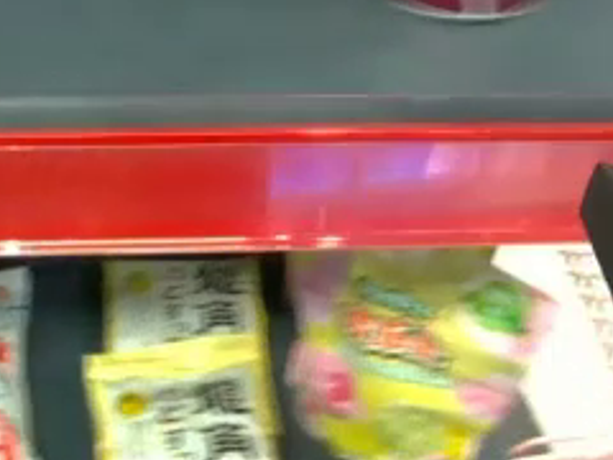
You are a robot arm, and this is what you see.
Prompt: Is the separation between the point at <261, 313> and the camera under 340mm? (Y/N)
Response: N

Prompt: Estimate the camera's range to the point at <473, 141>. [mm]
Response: 254mm

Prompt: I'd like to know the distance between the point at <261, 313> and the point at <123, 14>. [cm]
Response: 42.9cm

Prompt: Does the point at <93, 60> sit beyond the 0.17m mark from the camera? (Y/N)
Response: Y

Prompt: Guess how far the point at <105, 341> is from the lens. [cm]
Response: 64.5cm

